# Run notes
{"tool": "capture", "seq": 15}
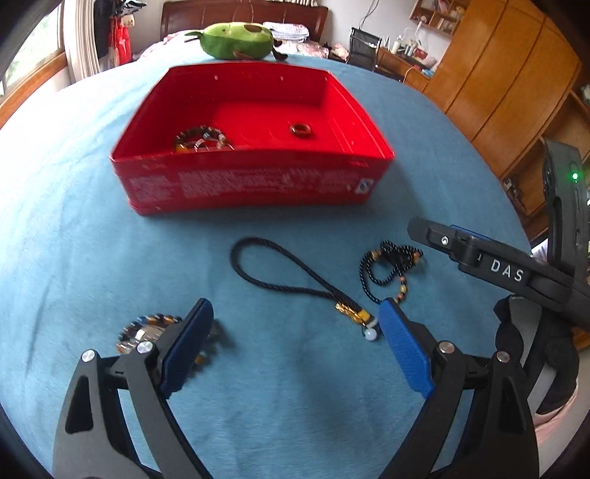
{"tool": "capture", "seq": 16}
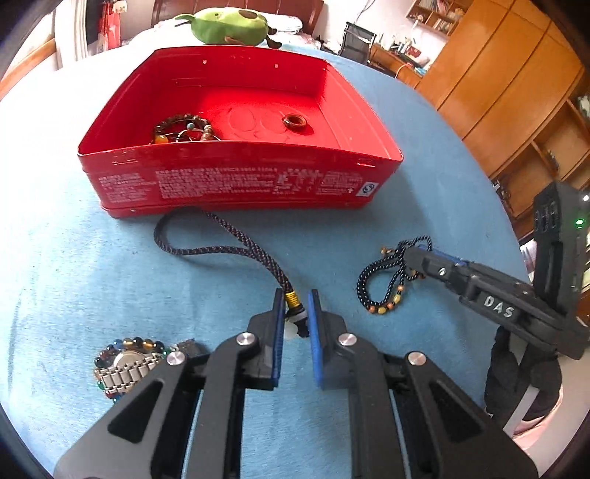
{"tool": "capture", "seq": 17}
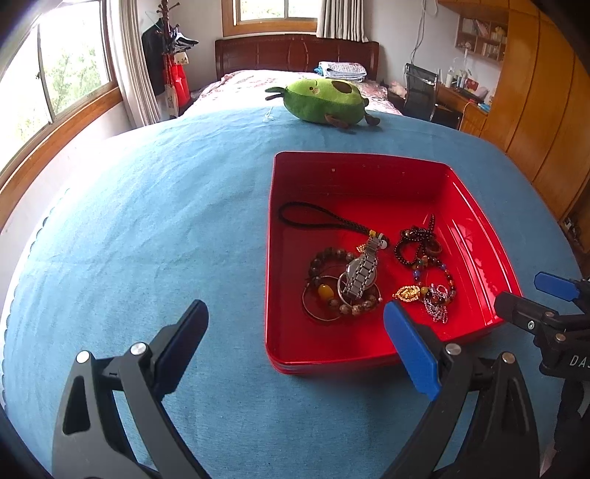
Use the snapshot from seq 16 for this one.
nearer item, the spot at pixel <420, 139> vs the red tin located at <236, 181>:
the red tin located at <236, 181>
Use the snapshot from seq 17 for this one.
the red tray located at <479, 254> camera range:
0.215 metres
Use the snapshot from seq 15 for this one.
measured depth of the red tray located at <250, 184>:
0.179 metres
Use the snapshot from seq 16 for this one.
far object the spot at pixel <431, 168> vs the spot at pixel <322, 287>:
the spot at pixel <431, 168>
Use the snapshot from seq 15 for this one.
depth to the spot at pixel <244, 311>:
0.163 metres
